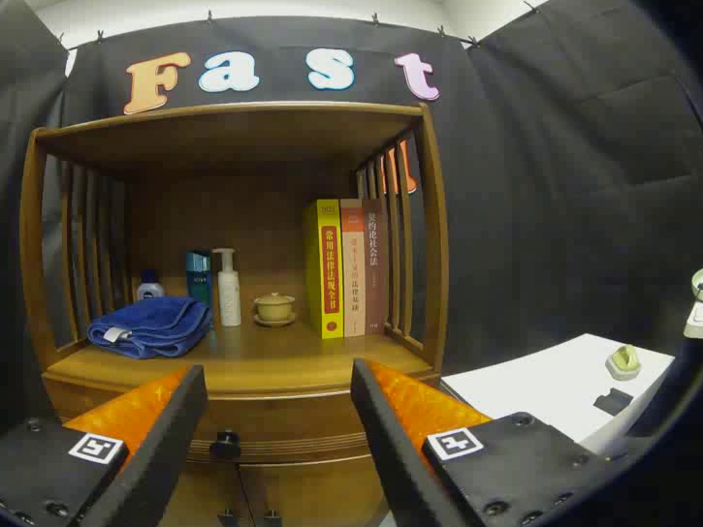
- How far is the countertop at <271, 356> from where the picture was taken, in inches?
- Approximately 18.1 in
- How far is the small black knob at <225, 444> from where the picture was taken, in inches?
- Approximately 12.1 in
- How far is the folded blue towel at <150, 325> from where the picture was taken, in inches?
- Approximately 16.3 in
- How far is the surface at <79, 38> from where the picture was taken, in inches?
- Approximately 30.7 in
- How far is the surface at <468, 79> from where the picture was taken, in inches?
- Approximately 51.9 in
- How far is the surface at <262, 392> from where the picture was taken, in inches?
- Approximately 13.5 in
